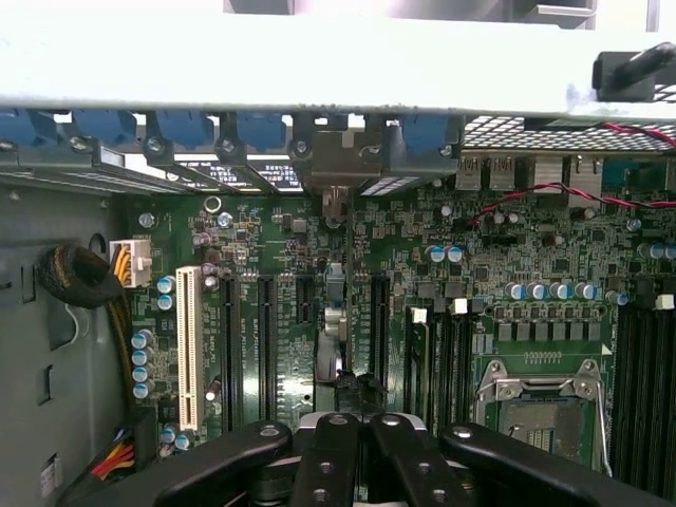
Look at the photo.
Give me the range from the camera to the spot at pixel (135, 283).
8.0in

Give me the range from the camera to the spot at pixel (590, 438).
9.5in

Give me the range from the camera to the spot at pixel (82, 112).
3.9in

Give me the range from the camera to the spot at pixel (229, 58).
2.9in

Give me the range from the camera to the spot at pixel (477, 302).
8.5in

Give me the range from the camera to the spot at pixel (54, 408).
6.8in

